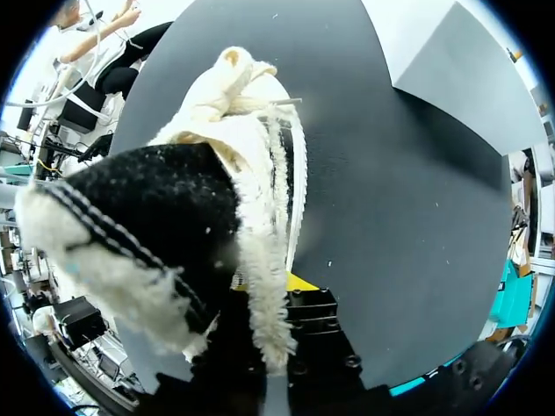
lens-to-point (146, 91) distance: 161 mm.
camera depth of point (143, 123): 158 mm.
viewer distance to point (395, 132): 141 mm.
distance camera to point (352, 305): 140 mm.
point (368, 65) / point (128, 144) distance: 295 mm.
